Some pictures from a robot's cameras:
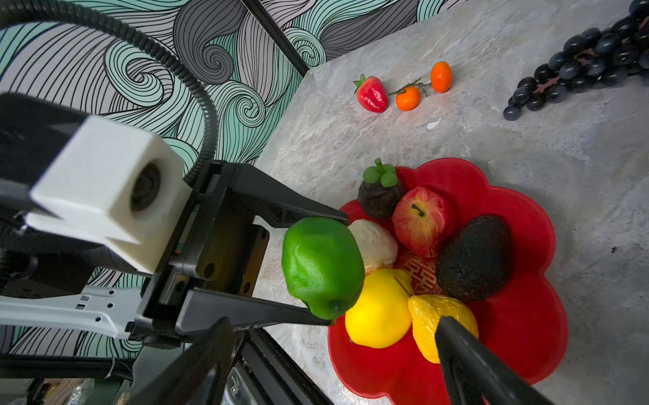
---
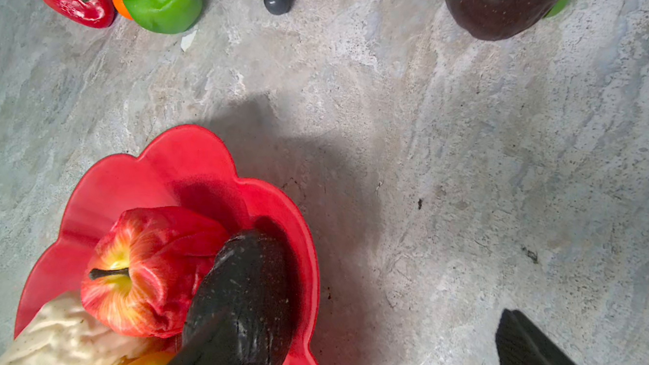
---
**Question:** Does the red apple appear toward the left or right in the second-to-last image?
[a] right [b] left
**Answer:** [a] right

